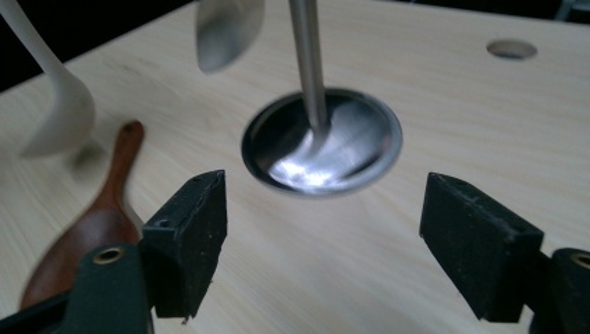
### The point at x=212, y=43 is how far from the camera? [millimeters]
221 millimeters

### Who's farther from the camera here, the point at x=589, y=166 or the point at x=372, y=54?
The point at x=372, y=54

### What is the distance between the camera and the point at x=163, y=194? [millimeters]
261 millimeters

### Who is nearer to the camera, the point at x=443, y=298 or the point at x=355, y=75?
The point at x=443, y=298

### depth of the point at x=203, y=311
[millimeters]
190 millimeters

